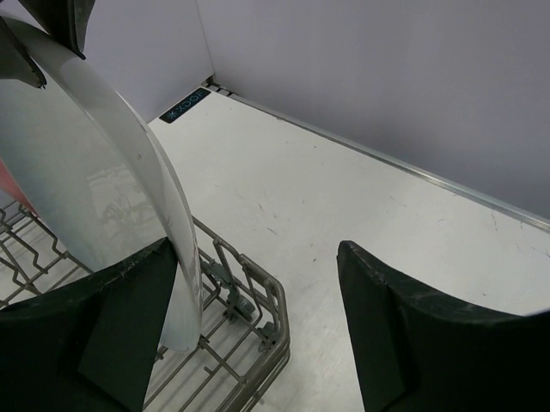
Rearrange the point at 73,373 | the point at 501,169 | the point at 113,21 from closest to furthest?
1. the point at 73,373
2. the point at 501,169
3. the point at 113,21

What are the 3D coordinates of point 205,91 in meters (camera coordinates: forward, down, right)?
(0.647, -0.227, -0.120)

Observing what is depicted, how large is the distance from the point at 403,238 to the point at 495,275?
0.105 m

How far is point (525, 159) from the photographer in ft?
1.342

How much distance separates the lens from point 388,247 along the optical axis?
1.352ft

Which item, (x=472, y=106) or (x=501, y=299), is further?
(x=472, y=106)

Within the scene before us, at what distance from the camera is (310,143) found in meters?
0.533

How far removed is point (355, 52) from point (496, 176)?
252mm

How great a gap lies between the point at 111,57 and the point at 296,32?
0.926 feet

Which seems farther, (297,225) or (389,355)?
(297,225)

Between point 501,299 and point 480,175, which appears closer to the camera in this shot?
point 501,299

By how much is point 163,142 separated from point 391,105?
1.204 feet

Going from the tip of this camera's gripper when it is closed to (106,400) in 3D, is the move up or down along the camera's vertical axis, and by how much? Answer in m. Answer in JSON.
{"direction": "down", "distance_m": 0.034}

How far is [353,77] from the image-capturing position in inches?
18.99

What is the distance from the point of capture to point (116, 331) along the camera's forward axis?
3.66 inches

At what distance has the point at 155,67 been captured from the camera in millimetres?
576

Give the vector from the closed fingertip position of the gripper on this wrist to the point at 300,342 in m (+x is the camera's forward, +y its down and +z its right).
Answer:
(0.208, 0.125, 0.039)

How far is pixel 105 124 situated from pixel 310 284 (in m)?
0.319

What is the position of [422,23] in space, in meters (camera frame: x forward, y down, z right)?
(0.379, -0.211, 0.175)

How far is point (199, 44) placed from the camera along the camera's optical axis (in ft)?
2.050

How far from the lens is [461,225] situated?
1.376ft

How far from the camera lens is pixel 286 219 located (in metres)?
0.453

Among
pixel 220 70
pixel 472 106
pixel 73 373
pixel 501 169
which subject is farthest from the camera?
pixel 220 70

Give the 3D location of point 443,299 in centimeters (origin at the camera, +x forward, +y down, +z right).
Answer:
(8.0, 2.2, 4.2)

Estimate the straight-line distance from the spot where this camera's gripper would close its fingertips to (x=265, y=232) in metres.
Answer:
0.295

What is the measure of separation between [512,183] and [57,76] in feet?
1.678

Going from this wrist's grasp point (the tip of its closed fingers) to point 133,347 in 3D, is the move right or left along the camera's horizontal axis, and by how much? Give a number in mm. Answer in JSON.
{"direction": "left", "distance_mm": 37}
